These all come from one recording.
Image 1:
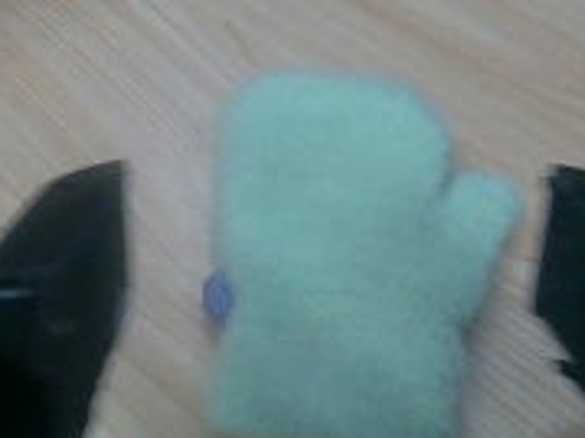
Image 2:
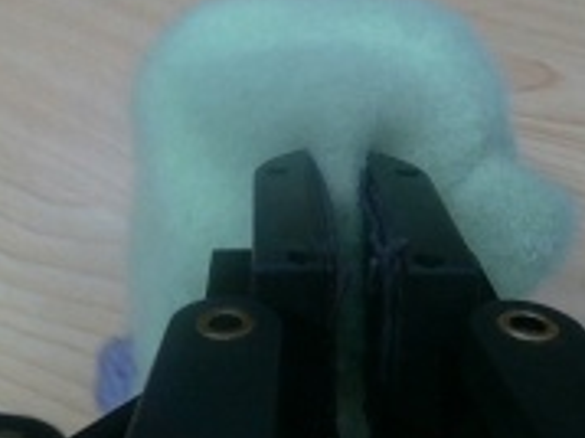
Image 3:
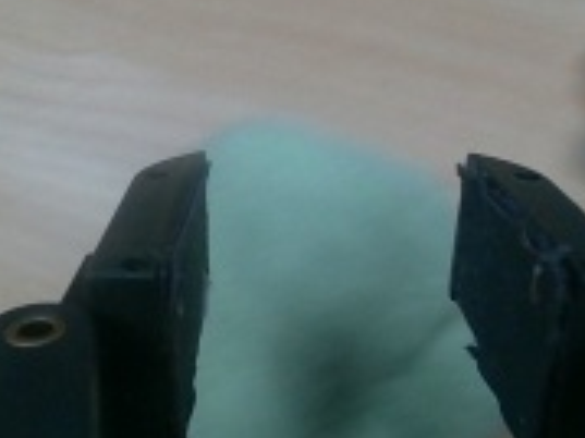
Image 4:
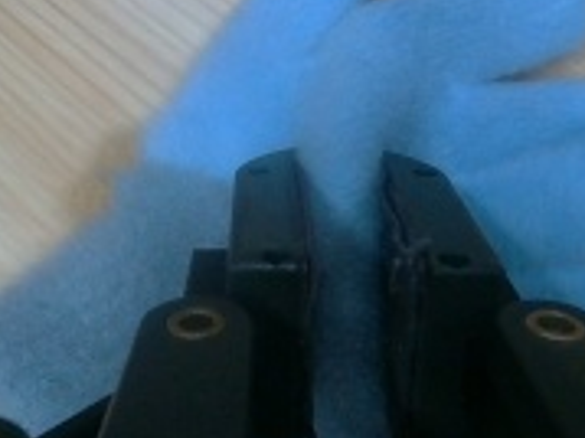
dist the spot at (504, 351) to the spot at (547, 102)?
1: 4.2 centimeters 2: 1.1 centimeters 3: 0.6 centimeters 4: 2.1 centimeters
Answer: 1
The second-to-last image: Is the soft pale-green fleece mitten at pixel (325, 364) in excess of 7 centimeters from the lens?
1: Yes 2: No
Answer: 1
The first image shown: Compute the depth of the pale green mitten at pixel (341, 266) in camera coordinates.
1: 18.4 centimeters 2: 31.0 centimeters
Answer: 1
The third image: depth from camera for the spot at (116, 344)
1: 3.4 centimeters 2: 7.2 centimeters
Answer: 2
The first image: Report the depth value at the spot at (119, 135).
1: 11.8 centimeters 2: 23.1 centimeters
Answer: 2
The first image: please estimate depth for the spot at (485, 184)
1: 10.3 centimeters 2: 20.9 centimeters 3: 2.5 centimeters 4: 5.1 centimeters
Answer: 2
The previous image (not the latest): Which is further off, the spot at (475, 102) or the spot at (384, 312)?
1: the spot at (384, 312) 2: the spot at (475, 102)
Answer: 2
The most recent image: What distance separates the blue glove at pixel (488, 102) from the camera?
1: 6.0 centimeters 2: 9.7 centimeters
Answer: 2
